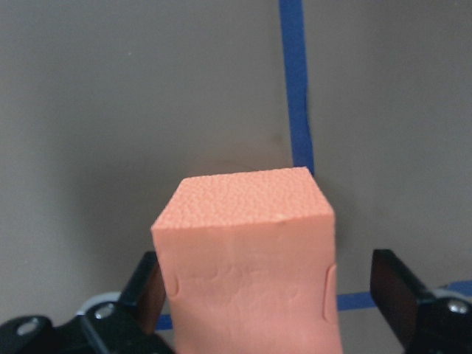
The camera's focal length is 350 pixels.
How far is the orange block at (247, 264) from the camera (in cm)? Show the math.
True size ≈ 5.9 cm
Edges: (161, 269), (334, 259)
Size in the image = √((334 − 161)² + (269 − 259)²) = 173 px
Distance from the camera = focal length × true size / size in the image = 350 × 5.9 / 173 = 11.9 cm
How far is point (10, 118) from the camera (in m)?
0.165
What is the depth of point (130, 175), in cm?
17.2
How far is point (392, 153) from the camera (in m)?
0.167
